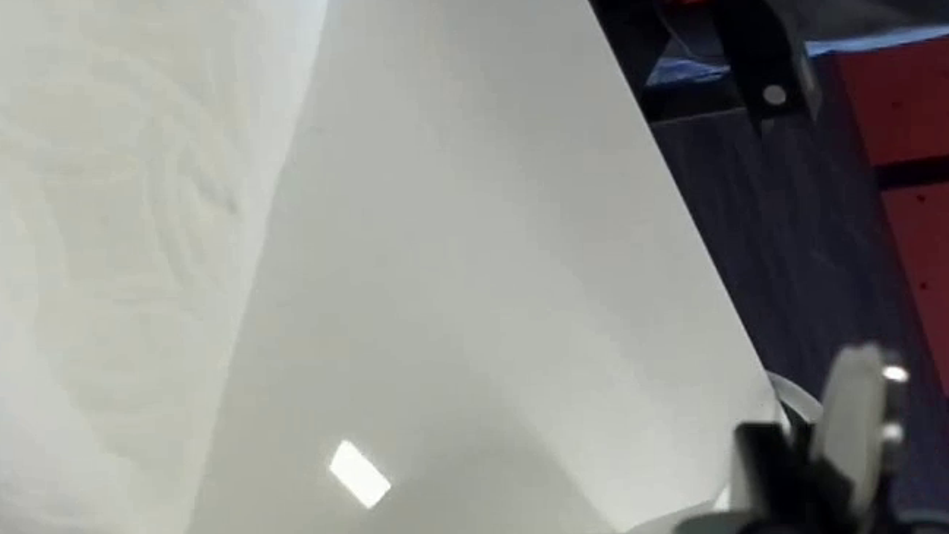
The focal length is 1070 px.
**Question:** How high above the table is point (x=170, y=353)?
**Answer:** About 17 mm

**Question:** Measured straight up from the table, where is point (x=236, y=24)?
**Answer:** About 17 mm

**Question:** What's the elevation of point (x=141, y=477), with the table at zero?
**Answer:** About 17 mm

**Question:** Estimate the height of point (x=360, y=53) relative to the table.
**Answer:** About 0 mm

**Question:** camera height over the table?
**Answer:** About 163 mm

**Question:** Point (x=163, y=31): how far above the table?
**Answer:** About 16 mm

